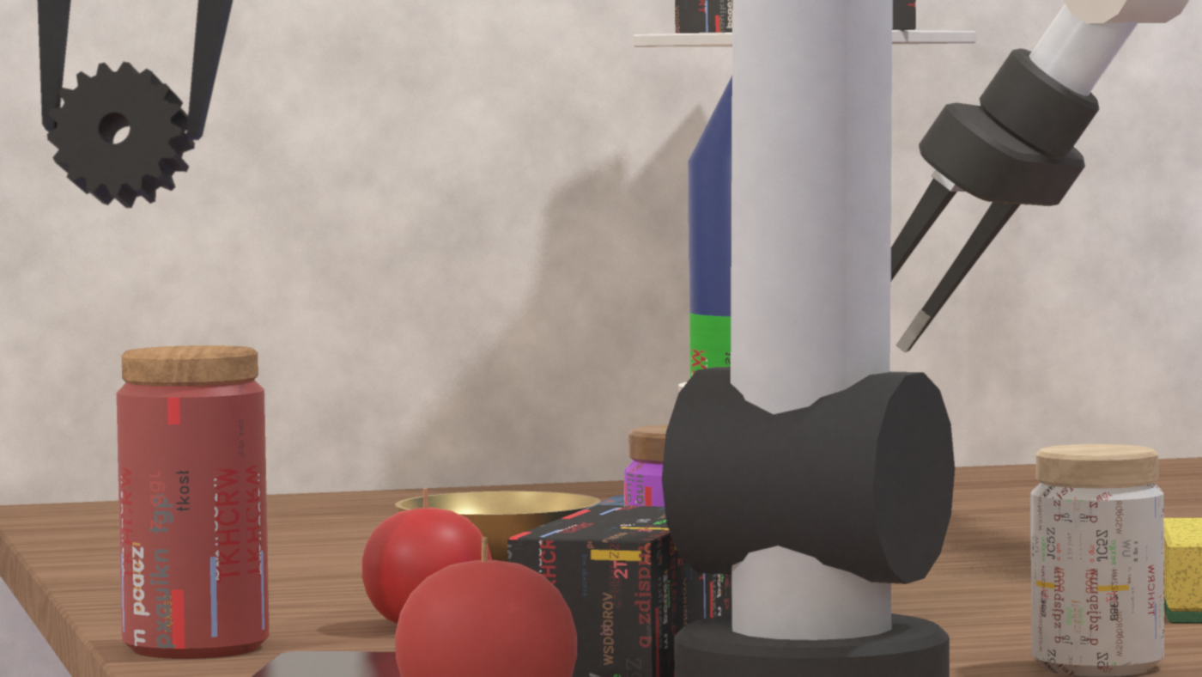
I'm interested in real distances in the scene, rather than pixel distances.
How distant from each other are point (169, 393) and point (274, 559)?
1.300 ft

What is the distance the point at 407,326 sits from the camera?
257.3cm

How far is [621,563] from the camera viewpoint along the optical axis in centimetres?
169.1

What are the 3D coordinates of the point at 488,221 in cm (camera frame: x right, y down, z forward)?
(-7.6, -7.9, 258.1)

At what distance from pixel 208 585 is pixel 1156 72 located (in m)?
1.072

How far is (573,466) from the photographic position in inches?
102.62

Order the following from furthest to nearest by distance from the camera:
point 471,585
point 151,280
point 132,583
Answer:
point 151,280
point 132,583
point 471,585

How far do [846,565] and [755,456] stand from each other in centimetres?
6.1

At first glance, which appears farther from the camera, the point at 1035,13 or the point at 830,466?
the point at 1035,13

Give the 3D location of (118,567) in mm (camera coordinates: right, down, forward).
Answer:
(-276, 131, 2192)

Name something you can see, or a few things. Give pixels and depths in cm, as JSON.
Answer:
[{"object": "jar", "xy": [192, 502], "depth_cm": 183.6}]

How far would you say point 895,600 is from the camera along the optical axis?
2.013 meters

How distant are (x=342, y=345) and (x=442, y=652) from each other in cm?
97.1

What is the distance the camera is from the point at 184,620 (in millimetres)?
1840

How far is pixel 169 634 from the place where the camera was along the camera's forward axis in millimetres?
1841

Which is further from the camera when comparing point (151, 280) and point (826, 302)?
point (151, 280)

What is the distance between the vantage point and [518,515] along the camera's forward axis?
7.008ft

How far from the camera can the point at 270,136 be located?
254.2cm
